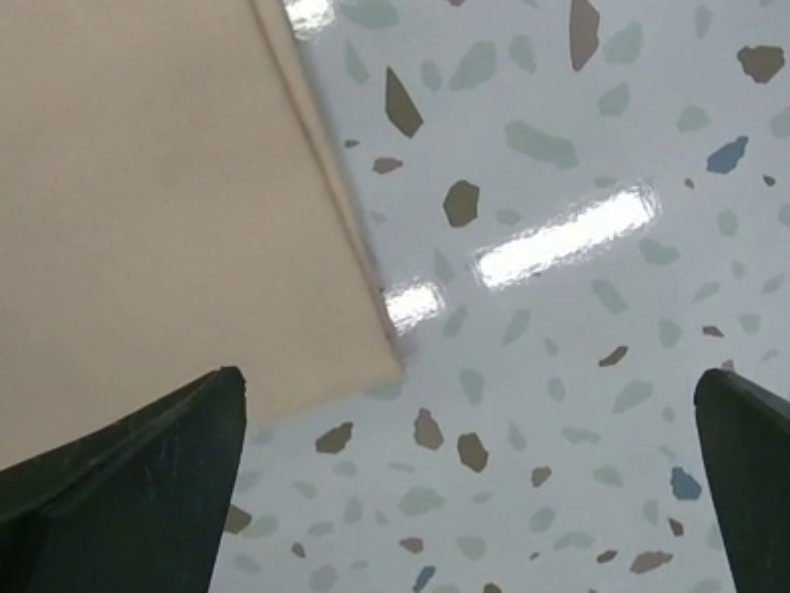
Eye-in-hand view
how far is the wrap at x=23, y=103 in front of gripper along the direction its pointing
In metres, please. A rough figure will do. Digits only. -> 0.15
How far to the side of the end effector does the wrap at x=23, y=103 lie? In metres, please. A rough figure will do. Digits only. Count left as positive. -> 0.16
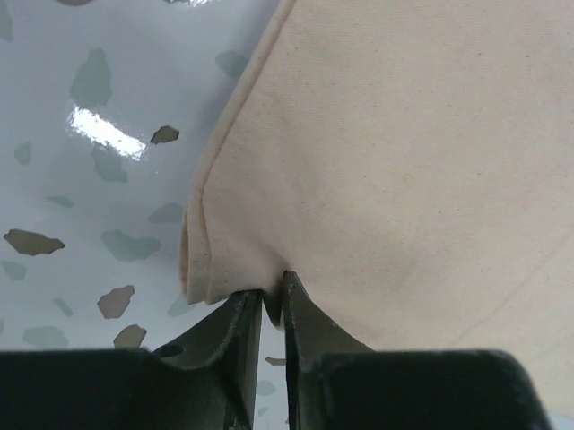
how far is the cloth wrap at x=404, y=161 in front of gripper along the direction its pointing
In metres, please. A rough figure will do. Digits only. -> 0.03
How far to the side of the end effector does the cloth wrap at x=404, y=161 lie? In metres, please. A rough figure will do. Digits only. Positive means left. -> -0.05
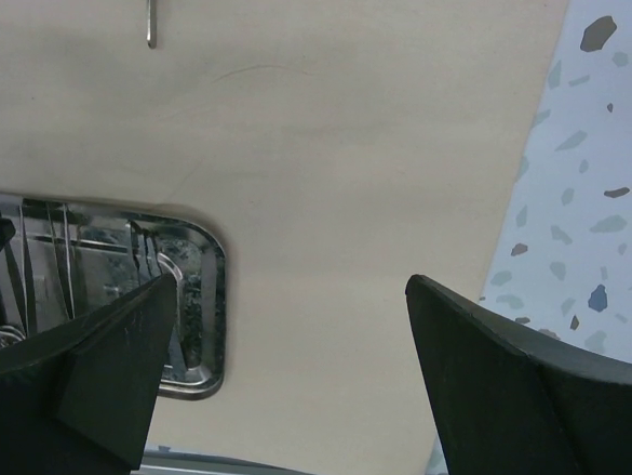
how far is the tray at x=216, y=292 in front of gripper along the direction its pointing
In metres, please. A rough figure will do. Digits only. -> 0.08
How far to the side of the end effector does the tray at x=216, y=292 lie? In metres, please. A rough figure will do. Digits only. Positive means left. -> 0.06
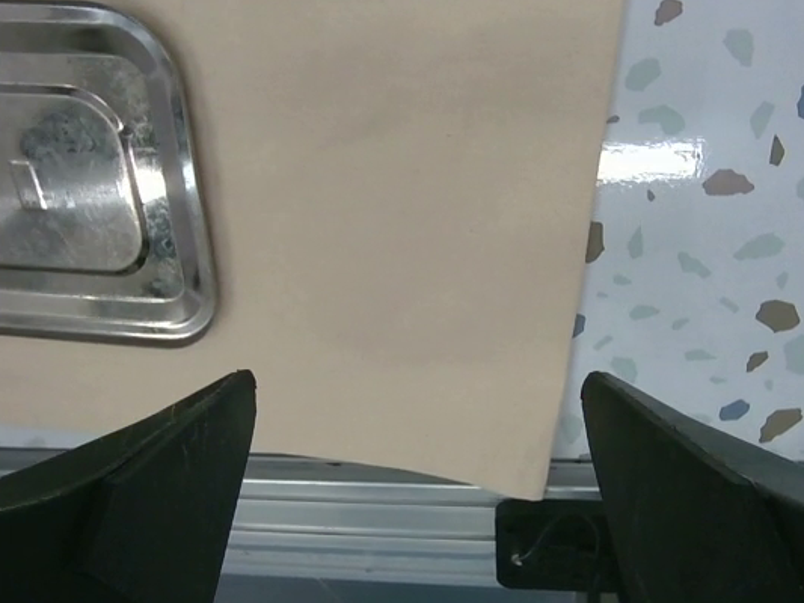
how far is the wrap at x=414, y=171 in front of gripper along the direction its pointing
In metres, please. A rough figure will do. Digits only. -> 0.14
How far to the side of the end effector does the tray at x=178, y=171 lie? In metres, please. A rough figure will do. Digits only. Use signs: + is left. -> 0.11
